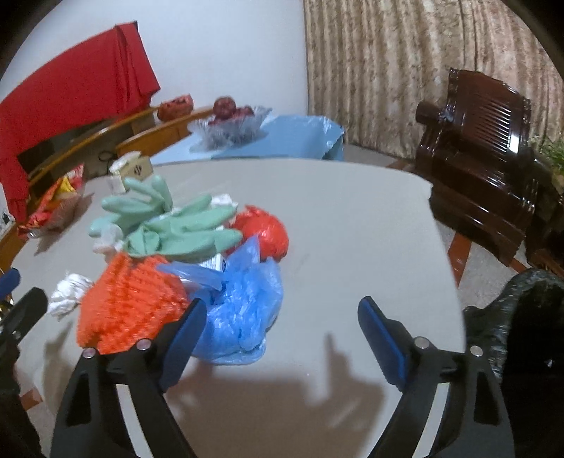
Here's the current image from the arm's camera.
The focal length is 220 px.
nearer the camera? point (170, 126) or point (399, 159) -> point (170, 126)
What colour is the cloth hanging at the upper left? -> Red
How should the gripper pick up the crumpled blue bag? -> Pinch a loose fold near its top and lift slowly so it doesn't drag its neighbours along.
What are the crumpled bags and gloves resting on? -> A smooth, light grey table
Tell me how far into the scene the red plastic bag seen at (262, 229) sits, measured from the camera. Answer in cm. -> 21.4
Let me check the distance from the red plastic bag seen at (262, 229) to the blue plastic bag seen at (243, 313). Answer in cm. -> 9.5
